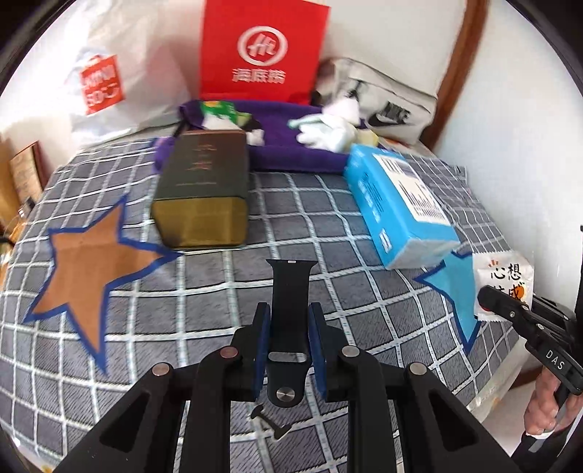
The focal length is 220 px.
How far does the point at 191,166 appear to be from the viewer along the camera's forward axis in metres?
0.165

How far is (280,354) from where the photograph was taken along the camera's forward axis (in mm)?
108

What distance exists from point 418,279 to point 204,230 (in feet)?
0.726

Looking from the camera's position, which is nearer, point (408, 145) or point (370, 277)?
point (370, 277)

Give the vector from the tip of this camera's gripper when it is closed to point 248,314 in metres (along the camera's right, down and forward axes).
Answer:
(-0.030, 0.012, 0.035)

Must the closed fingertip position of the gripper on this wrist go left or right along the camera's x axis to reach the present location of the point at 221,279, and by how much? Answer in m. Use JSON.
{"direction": "left", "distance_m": 0.055}

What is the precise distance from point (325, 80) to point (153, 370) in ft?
1.792

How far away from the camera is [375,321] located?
0.180 metres

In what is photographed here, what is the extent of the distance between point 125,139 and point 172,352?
0.373 meters

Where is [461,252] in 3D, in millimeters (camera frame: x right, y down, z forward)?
(251, 0, 253)

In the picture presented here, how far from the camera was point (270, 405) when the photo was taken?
128 mm

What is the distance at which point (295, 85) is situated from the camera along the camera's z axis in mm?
353

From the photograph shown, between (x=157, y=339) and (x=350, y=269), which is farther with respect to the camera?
(x=350, y=269)

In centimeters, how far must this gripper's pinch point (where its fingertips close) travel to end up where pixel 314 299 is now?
5.8

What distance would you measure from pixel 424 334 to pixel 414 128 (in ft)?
1.698

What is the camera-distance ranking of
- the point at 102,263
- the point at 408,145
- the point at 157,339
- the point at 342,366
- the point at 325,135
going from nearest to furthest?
the point at 342,366, the point at 157,339, the point at 102,263, the point at 325,135, the point at 408,145

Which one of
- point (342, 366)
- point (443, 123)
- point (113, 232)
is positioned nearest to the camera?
point (342, 366)

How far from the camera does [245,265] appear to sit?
7.52 inches

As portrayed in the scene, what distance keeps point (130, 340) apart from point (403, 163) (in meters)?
0.352

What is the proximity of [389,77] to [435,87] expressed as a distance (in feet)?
1.021

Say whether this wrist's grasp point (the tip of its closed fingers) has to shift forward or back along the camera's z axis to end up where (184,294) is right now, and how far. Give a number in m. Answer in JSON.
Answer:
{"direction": "forward", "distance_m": 0.034}

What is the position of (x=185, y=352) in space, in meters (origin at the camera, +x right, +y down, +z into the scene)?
(-0.074, 0.071, 0.137)

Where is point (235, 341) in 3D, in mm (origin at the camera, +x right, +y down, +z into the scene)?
(-22, 37, 88)

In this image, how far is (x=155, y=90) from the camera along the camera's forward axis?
24.7cm

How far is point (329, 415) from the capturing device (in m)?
0.130

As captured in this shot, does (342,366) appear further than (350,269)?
No

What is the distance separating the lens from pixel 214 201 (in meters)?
0.153
